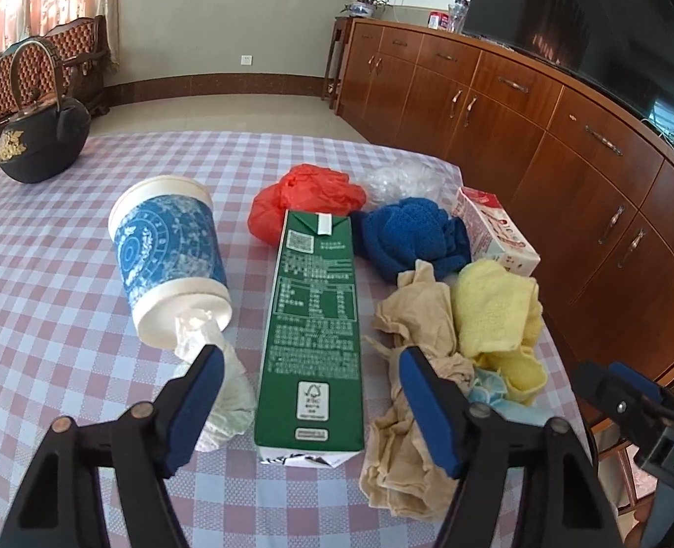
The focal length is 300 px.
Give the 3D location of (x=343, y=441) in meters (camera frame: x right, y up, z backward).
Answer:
(0.003, -0.056, -0.090)

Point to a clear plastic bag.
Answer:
[401,180]

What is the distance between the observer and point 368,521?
0.109 m

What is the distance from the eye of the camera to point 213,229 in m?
0.168

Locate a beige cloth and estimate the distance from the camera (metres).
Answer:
(404, 453), 0.119 metres

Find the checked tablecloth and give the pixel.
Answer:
(21, 281)

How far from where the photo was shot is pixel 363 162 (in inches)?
14.53

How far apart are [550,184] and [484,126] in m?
0.344

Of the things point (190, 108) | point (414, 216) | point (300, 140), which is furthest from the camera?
point (190, 108)

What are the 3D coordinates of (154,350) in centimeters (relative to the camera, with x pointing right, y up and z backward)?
(-10.5, -4.5, -14.7)

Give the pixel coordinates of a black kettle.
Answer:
(44, 143)

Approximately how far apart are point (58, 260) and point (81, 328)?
8.3cm

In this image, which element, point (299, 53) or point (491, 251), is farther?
point (299, 53)

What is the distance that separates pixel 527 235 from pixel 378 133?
1.065m

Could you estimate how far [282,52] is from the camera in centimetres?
194.0

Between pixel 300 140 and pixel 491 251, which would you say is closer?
pixel 491 251

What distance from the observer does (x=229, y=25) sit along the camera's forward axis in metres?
1.609

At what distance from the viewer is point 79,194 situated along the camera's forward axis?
0.229m

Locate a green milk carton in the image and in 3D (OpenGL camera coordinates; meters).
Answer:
(312, 330), at (-0.010, -0.023, -0.119)

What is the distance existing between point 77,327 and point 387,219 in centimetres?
23.2

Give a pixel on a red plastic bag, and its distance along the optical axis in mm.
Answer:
(302,199), 198 mm

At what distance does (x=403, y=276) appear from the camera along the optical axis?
7.22 inches

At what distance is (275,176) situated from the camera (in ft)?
0.996
